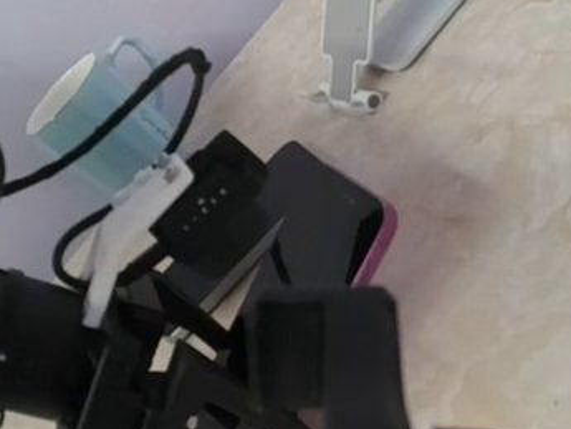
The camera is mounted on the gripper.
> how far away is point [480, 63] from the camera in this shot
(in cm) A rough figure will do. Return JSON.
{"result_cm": 47}
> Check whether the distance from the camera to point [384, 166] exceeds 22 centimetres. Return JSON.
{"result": true}
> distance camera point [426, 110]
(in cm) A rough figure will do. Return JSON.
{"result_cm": 48}
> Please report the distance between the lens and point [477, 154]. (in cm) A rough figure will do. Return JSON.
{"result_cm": 42}
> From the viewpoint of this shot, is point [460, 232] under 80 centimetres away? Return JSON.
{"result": true}
